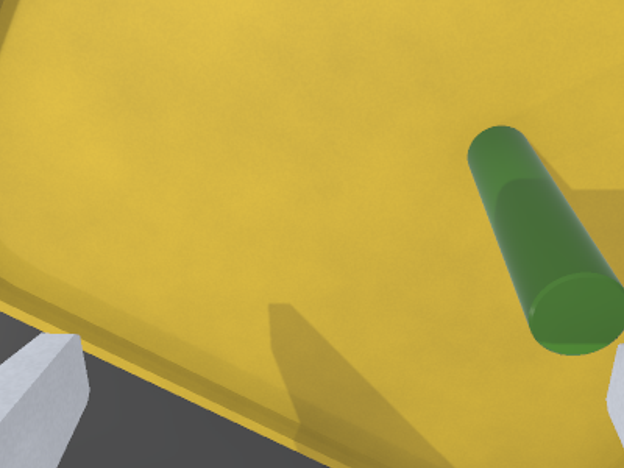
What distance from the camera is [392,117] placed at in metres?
0.183

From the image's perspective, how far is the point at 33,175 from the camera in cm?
20.0

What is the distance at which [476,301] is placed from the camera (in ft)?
0.686

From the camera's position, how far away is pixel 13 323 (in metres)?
0.231

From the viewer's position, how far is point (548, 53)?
171 mm

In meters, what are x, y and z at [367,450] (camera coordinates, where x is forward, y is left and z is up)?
(0.242, -0.021, -0.079)

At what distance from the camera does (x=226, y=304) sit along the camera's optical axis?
0.217 meters

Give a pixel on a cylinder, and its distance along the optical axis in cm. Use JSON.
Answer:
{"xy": [546, 248], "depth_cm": 12.0}

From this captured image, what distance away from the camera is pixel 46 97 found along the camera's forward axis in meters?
0.188

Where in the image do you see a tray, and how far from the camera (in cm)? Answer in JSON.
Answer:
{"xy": [323, 105], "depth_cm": 18.3}

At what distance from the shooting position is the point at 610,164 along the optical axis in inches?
7.25
